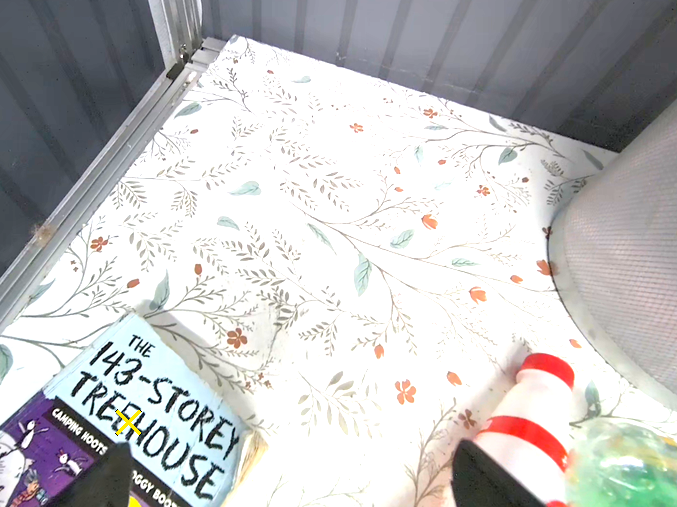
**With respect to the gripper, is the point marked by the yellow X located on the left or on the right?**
left

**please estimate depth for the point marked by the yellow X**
roughly 19.1 cm

